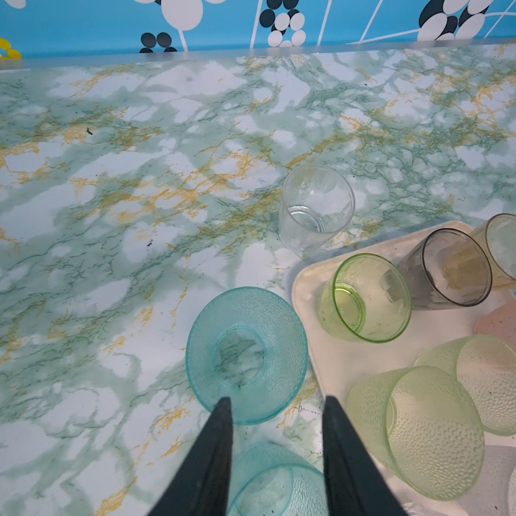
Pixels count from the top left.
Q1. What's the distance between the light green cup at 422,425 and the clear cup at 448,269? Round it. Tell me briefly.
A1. Around 18 centimetres.

